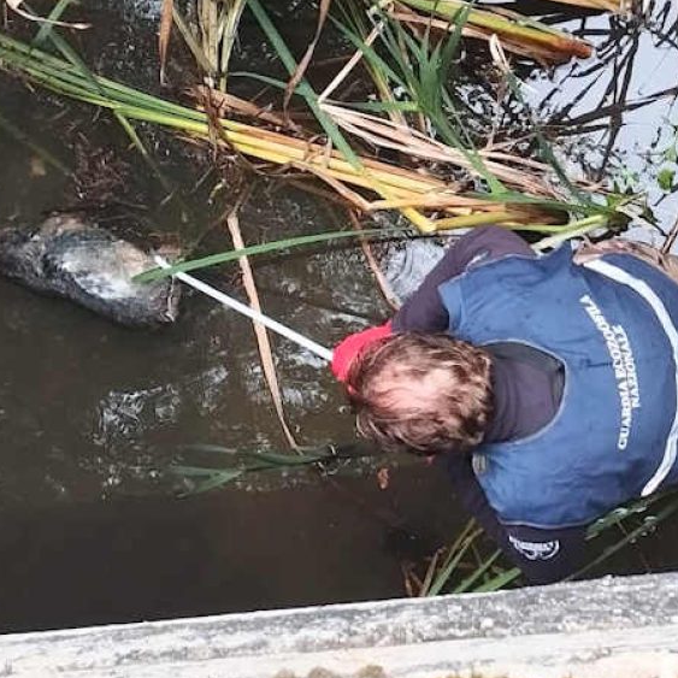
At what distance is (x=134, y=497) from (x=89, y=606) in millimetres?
282

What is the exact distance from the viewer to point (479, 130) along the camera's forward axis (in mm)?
2580

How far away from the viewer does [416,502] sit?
258 centimetres

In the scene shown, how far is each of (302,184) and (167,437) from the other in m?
0.71

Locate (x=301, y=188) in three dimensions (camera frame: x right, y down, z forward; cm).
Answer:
(-9, -37, 262)

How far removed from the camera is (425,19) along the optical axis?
7.97 ft

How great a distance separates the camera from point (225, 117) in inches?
100

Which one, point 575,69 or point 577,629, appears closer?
point 577,629

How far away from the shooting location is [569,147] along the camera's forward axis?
8.37ft

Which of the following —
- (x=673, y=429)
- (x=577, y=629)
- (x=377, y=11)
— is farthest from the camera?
(x=377, y=11)

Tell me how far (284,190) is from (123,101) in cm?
45

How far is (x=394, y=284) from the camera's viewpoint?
103 inches

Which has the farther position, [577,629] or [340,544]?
[340,544]

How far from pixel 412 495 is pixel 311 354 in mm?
425

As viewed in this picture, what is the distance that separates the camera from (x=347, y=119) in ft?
8.14

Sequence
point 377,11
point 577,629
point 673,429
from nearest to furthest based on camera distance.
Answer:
point 577,629, point 673,429, point 377,11

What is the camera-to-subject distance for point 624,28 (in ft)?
8.36

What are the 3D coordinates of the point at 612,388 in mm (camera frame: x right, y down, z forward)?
(457, 83, 1766)

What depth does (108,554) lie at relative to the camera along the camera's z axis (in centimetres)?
263

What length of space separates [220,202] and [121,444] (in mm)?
648

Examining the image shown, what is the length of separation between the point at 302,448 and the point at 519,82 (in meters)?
1.03

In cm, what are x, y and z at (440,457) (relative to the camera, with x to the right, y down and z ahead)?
(18, 21, 190)
